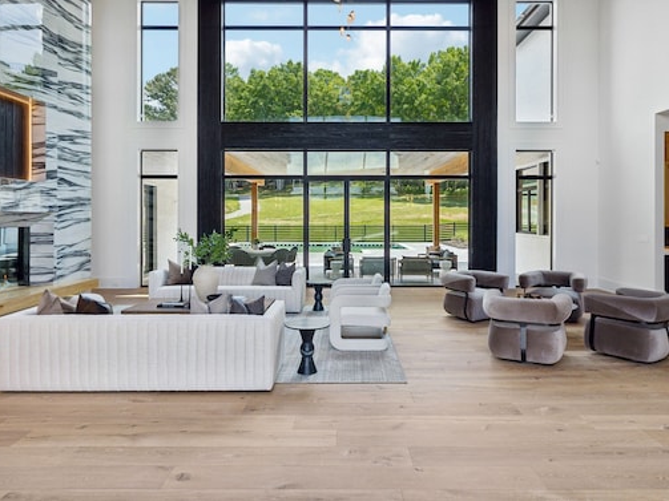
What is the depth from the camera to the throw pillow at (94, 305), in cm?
425.8
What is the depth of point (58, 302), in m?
4.24
